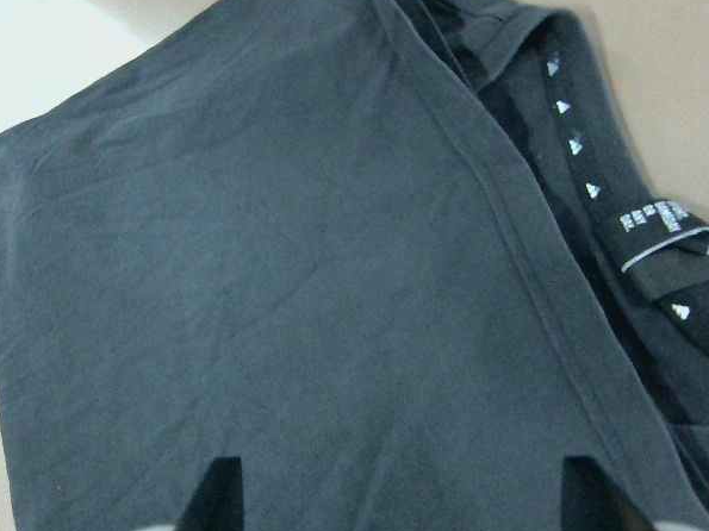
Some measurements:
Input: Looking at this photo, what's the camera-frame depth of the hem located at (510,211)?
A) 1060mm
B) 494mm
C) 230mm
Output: C
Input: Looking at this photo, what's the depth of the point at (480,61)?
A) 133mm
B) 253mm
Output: B
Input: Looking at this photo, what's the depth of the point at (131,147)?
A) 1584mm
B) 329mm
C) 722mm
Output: B
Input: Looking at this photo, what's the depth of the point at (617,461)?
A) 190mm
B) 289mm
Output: A
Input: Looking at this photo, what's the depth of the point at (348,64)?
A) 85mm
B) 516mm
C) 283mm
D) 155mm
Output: C
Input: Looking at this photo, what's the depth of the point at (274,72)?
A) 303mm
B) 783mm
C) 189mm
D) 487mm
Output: A
